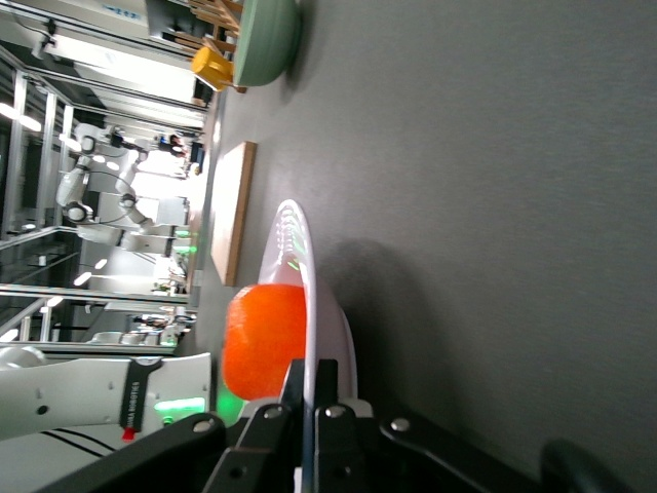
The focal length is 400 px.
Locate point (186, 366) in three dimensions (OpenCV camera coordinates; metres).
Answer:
(-0.268, 0.218, 0.727)

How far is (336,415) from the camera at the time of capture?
0.12 metres

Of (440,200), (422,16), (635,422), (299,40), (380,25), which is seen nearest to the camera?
(635,422)

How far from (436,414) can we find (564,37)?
0.13m

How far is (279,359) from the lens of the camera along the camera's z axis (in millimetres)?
193

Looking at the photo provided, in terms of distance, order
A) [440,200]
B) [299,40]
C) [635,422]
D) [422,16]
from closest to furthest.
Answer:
[635,422] < [440,200] < [422,16] < [299,40]

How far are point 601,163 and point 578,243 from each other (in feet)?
0.07

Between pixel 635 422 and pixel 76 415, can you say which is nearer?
pixel 635 422

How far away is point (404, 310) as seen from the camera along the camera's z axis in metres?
0.18

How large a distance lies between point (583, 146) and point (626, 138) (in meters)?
0.01

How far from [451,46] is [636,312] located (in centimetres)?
13.2

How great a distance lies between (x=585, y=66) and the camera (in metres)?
0.11

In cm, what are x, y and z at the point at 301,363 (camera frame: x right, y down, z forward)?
(-1.3, 4.7, 16.0)

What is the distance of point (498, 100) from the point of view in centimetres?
14.0

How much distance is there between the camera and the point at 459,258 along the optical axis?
0.489 feet

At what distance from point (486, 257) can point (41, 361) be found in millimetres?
795

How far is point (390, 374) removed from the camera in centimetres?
18.2

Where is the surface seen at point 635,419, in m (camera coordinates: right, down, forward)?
(0.067, 0.038, 0.087)

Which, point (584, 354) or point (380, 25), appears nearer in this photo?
point (584, 354)

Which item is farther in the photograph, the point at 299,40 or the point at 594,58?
the point at 299,40

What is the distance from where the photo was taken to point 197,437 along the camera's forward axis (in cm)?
10.8

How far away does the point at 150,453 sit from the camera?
10.1cm

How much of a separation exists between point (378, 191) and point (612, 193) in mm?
128
